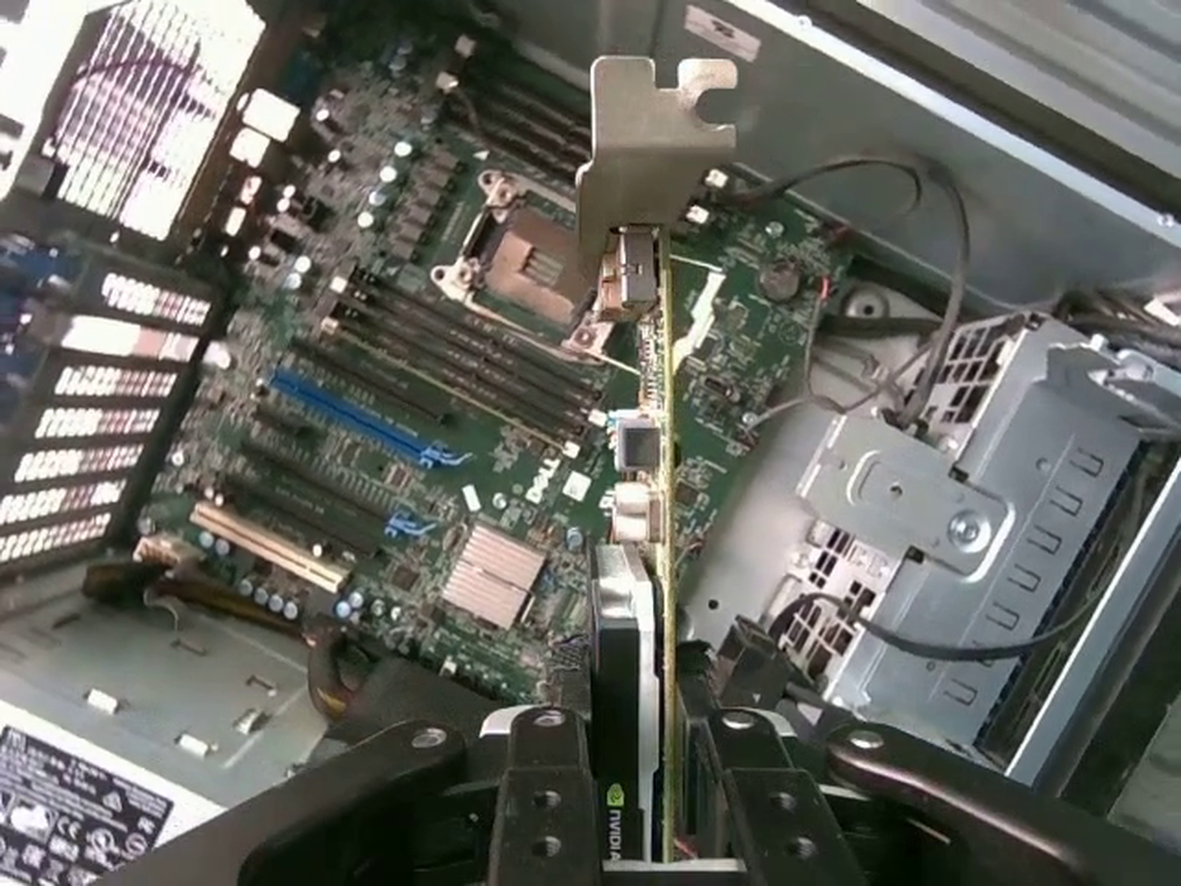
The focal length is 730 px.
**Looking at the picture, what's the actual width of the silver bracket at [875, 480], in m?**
0.048 m

